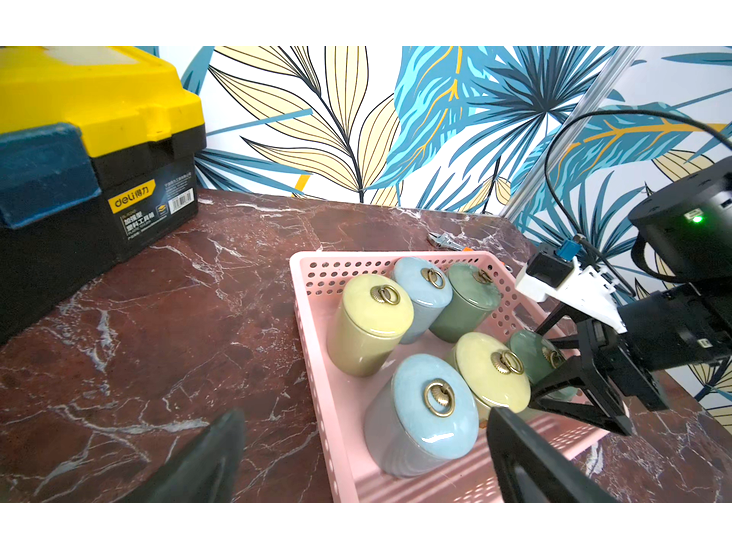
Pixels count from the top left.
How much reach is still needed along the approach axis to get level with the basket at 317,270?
0.22 metres
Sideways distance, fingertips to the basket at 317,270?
0.06 metres left
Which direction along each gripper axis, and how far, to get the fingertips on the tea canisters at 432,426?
0.05 metres right; 0.10 metres down; 0.06 metres forward
